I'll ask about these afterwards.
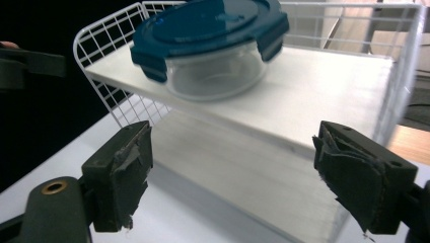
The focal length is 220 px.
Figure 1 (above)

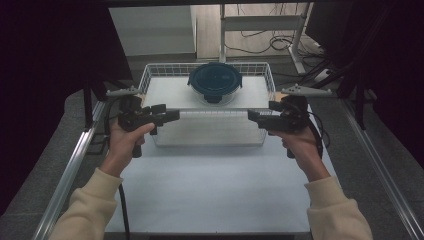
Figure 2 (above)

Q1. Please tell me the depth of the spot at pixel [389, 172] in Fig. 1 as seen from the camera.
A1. 61 millimeters

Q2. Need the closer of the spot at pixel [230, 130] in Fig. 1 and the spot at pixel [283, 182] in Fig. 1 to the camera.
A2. the spot at pixel [283, 182] in Fig. 1

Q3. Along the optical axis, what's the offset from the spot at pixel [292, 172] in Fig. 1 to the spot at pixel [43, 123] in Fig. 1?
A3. 265 millimeters

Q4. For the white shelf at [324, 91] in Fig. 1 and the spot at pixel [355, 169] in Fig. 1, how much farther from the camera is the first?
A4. 152 millimeters

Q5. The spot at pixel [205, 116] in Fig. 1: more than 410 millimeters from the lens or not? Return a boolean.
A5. false

